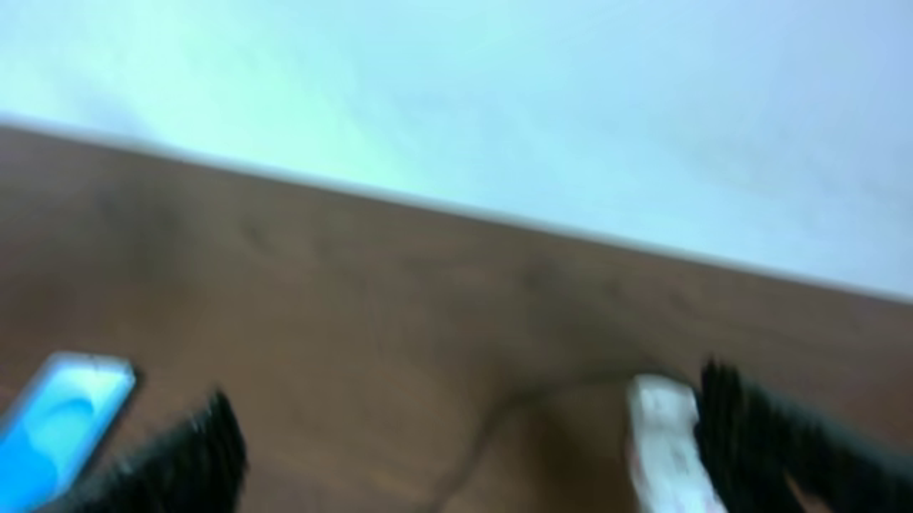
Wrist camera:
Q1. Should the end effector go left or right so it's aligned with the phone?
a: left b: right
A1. a

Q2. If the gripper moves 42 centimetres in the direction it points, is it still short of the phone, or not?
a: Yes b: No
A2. b

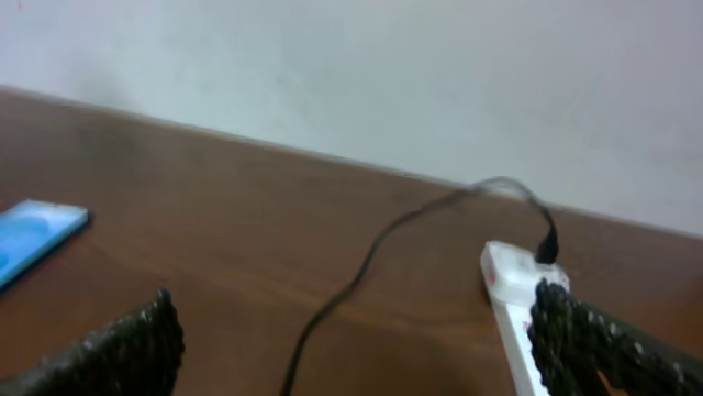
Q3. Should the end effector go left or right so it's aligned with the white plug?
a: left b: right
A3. b

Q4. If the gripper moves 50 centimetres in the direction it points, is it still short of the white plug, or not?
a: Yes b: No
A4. b

